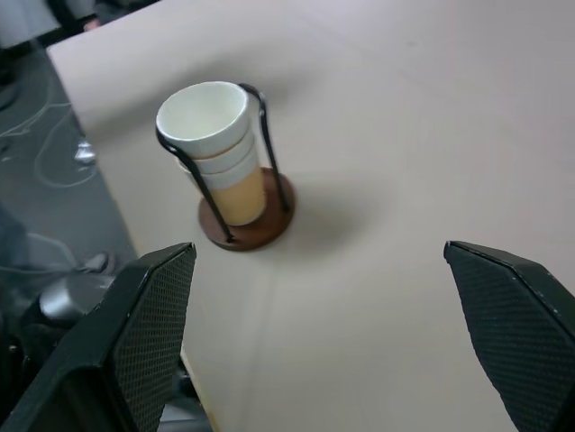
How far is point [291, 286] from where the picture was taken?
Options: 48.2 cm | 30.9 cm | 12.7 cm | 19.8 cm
30.9 cm
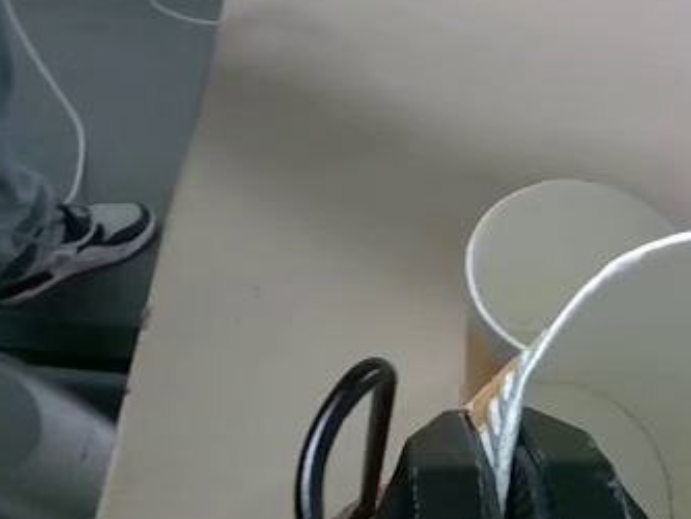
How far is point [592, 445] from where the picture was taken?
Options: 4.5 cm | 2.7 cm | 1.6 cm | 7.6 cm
7.6 cm
